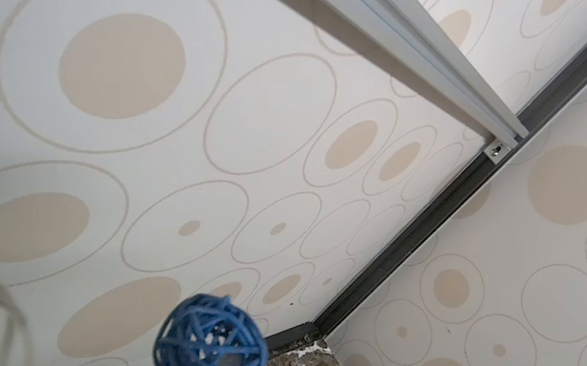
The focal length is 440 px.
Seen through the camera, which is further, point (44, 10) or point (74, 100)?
point (74, 100)

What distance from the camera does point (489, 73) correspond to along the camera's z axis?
459mm

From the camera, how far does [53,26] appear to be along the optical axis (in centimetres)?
20.0

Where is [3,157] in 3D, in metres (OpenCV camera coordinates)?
(-0.135, -0.010, 0.232)

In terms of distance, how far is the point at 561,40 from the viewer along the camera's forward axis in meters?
0.507

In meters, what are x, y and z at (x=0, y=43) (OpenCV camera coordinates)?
(-0.112, -0.049, 0.194)

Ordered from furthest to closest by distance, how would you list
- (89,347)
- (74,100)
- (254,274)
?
1. (254,274)
2. (89,347)
3. (74,100)

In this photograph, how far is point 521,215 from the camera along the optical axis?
0.619 m

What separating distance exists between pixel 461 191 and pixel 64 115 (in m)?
0.561

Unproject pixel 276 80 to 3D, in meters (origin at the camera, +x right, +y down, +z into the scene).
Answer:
(-0.009, -0.060, 0.295)

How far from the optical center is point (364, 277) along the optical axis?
2.418ft

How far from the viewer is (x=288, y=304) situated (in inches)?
25.56

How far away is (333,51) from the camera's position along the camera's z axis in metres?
0.304

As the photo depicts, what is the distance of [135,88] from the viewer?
243mm

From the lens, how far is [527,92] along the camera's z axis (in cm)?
57.3

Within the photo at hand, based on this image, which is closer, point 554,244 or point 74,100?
point 74,100

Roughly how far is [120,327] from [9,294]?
5.13 inches

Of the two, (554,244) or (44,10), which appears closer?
(44,10)

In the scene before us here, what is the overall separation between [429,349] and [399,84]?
0.473m

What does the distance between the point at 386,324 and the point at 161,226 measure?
20.12 inches

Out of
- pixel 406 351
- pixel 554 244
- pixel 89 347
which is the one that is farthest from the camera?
pixel 406 351

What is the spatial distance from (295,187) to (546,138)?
418mm

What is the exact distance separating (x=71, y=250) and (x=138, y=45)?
5.85 inches
